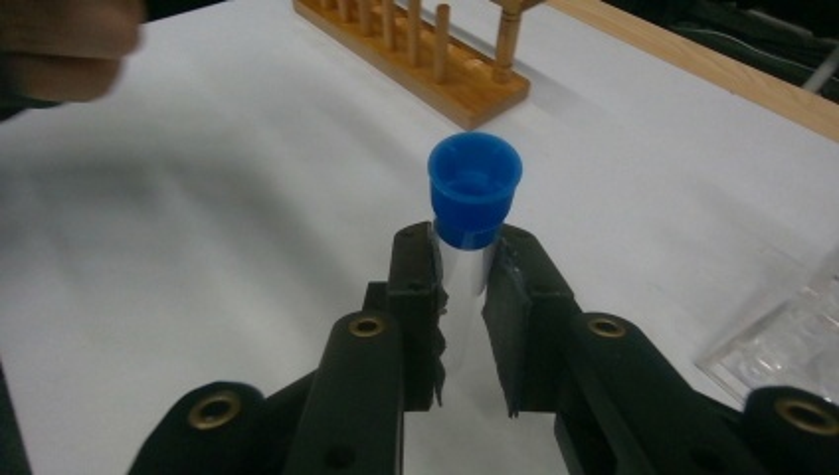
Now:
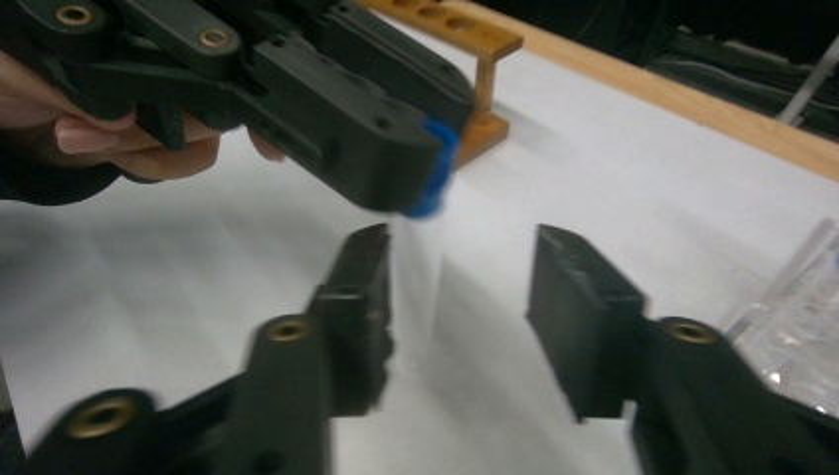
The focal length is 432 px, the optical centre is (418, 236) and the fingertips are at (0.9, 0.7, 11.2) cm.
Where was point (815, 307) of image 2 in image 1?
out of view
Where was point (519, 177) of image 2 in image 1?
[538, 141]
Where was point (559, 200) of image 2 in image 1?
[579, 168]
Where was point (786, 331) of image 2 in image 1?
[833, 317]
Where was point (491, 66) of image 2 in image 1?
[517, 17]
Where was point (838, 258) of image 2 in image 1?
out of view
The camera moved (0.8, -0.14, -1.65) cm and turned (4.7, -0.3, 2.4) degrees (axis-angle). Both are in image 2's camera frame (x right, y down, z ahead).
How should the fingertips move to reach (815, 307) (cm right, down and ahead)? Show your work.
In image 1: out of view, so can't triangulate
Depth ≈ 17.1 cm
Right of the camera ≈ 15.9 cm
Down from the camera ≈ 2.8 cm
Offset = (right, down, depth) - fingertips = (15.9, 2.8, 17.1) - (0.9, 0.7, 11.2) = (15.0, 2.1, 5.9) cm
Between the fingers? no
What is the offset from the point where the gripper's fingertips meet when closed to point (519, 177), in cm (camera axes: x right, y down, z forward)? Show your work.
In image 1: (538, 141)
Lens distortion: small
Corrected for the turn = (538, 141) rotated by (-4.7, 0.3, -2.4) degrees = (535, 173)
Disparity in x = 535 - 519 = 16 px
Pixels from centre = 535 - 418 = 117 px
Depth = (focal length × move right - pixels from centre × move ahead) / disparity = (432 × 0.8 - 117 × (-1.65)) / 16 = (345.6 - (-193.05)) / 16 = 538.65 / 16 = 33.7 cm
Right of the camera = (x - centre x) × depth / focal length = (519 - 418) × 33.7 / 432 = 7.9 cm
Down from the camera = (y - centre y) × depth / focal length = (177 - 236) × 33.7 / 432 = -4.6 cm
Offset = (right, down, depth) - fingertips = (7.9, -4.6, 33.7) - (0.9, 0.7, 11.2) = (7.0, -5.3, 22.5) cm
Between the fingers? no
